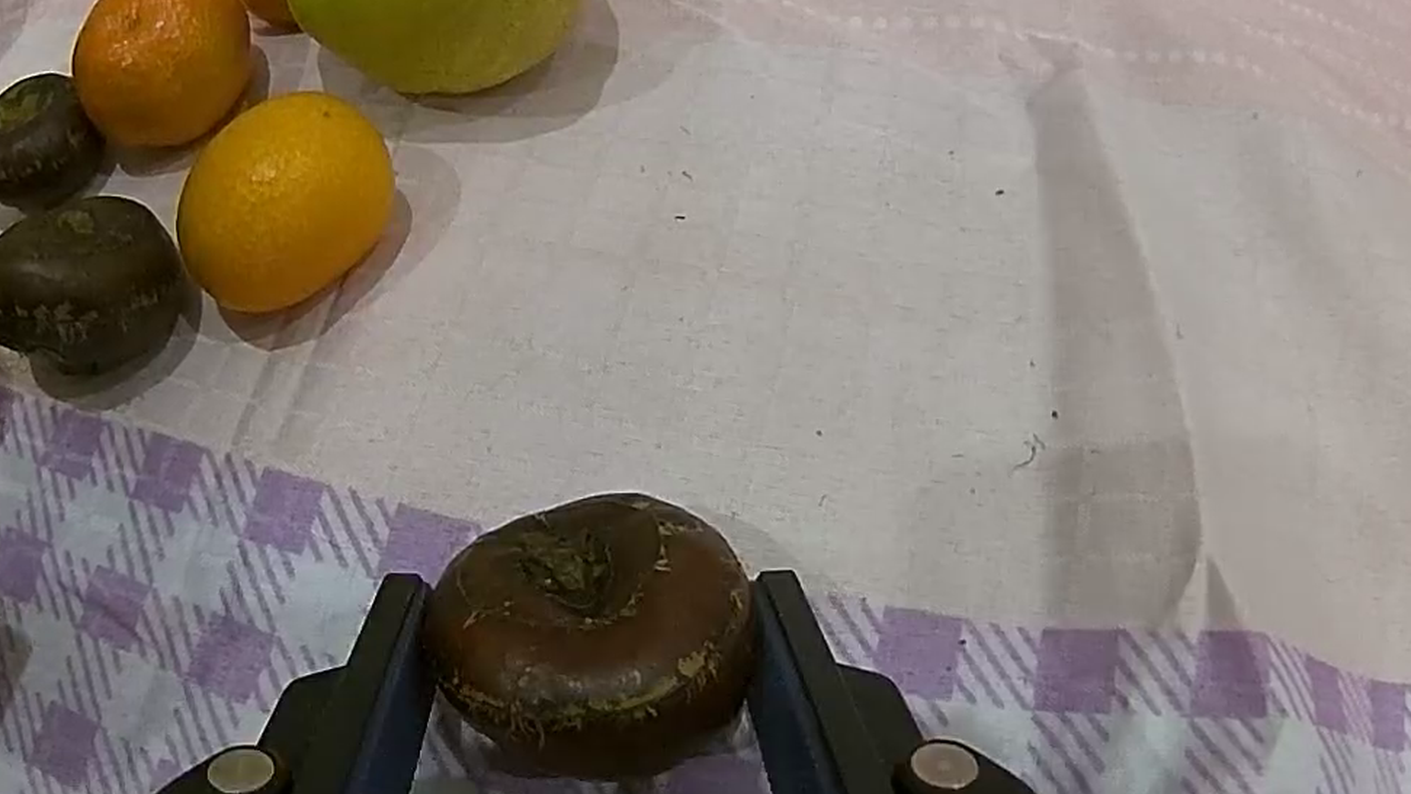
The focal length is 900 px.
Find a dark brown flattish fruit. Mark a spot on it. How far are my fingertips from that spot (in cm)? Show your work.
Where the fingertips would meet: pixel (590, 614), depth ~ 12.9 cm
Dark brown flattish fruit: pixel (593, 636), depth ~ 9.8 cm
Ahead = object depth - fingertip depth = 9.8 - 12.9 = -3.1 cm
Right of the fingertips ~ 0.0 cm
Down from the fingertips ~ -0.6 cm
Distance = sqrt(ahead**2 + right**2 + down**2) = sqrt((-3.1)**2 + 0.0**2 + (-0.6)**2) = 3.2 cm
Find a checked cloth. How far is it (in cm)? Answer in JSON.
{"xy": [1029, 258], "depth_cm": 14.5}
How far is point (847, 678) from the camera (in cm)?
9.3
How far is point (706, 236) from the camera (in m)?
0.155
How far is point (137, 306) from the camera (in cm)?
14.1
